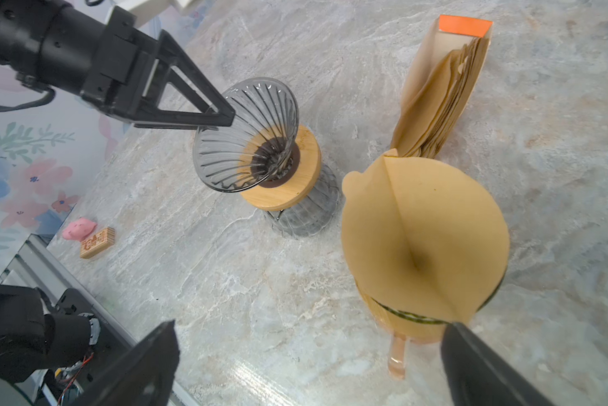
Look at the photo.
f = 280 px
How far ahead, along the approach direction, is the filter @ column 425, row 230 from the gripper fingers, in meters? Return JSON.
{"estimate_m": 0.109}
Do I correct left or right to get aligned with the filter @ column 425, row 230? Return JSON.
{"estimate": "right"}
